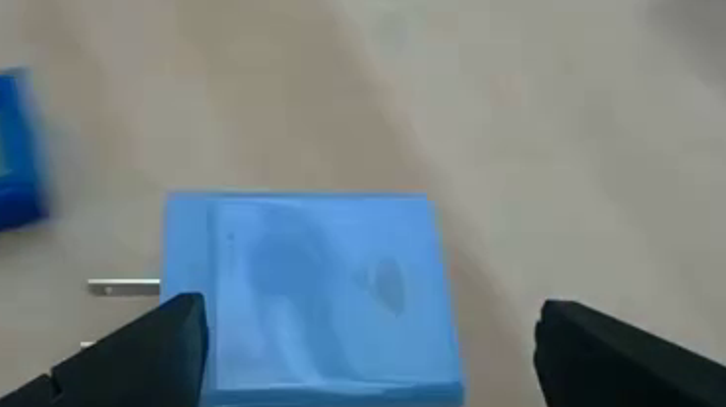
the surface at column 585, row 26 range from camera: 20 cm
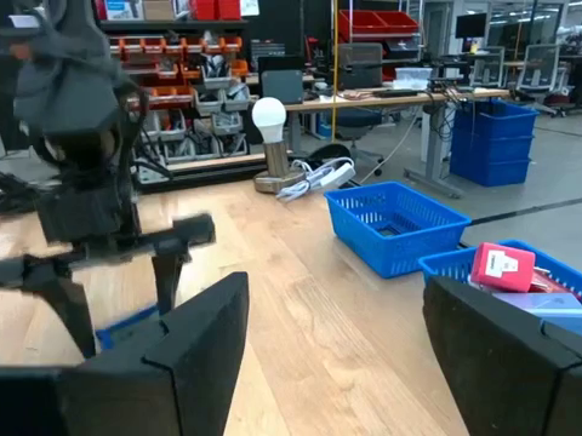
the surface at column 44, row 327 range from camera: 37 cm
